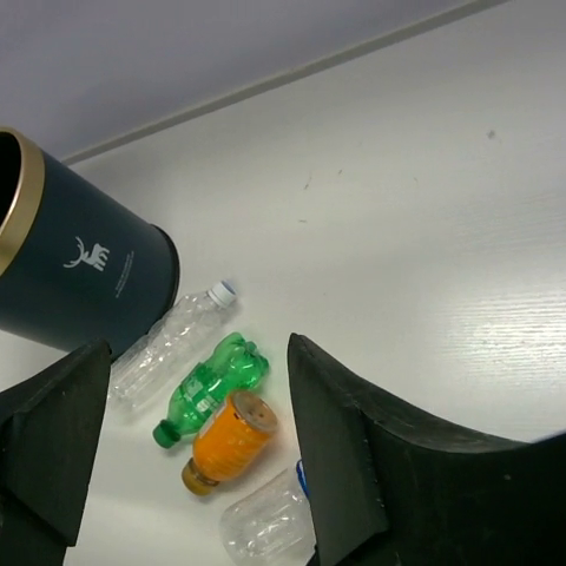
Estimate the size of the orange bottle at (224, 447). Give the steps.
Real span ≈ 12.5 cm
Endpoints: (190, 491), (262, 400)
Apparent span = √((262 - 190)² + (491 - 400)²) = 116 px
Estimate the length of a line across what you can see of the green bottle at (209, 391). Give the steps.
Real span ≈ 16.0 cm
Endpoints: (158, 443), (255, 347)
Apparent span = √((255 - 158)² + (443 - 347)²) = 136 px
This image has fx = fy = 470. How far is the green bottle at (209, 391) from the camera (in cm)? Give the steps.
Depth = focal length × real span / apparent span = 470 × 16.0 / 136 = 55.3 cm
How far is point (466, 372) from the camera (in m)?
0.431
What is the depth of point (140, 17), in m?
0.666
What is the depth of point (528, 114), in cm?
48.3
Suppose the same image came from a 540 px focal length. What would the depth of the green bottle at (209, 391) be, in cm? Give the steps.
Depth = focal length × real span / apparent span = 540 × 16.0 / 136 = 63.5 cm
